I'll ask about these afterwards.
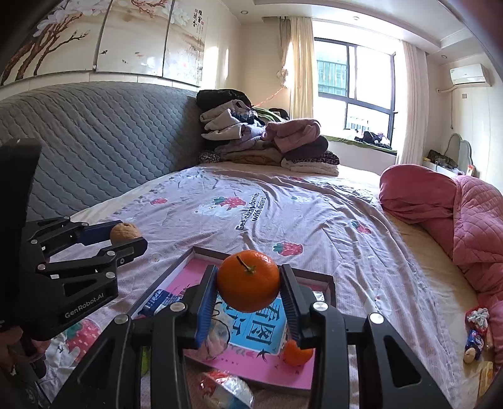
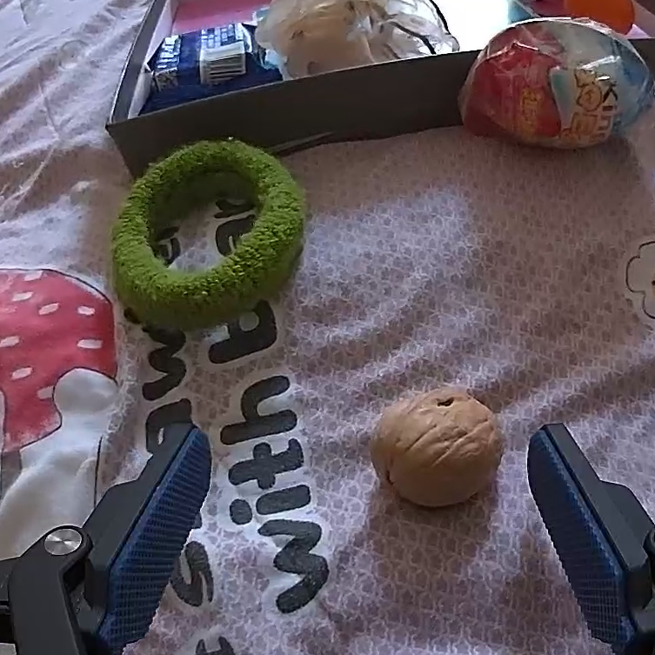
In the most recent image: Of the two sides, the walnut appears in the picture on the right.
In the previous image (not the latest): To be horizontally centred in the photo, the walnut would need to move right.
